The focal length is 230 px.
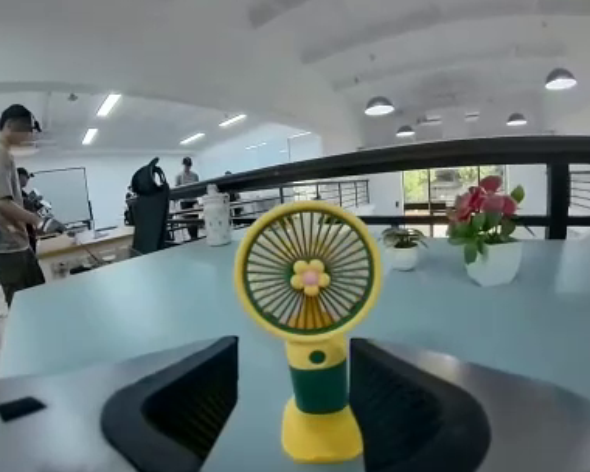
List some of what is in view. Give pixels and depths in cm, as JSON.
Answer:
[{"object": "small yellow fan", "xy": [308, 309], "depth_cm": 13.1}]

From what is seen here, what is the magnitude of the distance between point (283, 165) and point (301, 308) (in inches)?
34.55

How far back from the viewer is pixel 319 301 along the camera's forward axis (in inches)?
5.10

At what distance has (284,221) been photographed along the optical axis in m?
0.123

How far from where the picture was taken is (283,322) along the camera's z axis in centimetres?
12.4

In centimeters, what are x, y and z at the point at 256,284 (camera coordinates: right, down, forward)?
(-2.1, 2.8, 12.9)

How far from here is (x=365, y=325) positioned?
0.861 ft

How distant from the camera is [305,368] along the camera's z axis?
0.423 feet

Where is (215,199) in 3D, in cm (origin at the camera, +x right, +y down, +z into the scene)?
(-25.1, -11.3, 70.8)

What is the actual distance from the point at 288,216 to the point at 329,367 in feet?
0.297

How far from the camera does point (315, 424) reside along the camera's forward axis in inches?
5.16

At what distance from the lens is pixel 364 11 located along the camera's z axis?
2.725m

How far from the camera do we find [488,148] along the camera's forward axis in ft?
1.691
